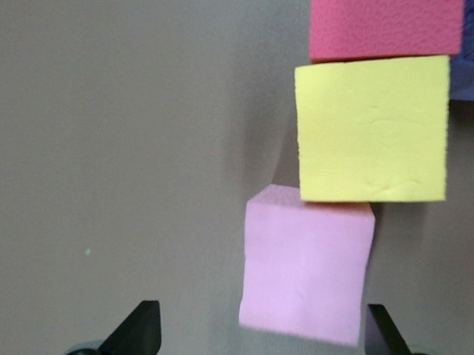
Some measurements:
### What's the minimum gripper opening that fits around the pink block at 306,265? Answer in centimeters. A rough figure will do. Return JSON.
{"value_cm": 5}

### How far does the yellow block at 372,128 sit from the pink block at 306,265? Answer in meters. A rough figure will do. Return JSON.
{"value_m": 0.07}

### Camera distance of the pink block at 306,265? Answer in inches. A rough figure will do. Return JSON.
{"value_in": 6}

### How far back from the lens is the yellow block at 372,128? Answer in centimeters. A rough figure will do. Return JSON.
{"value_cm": 14}

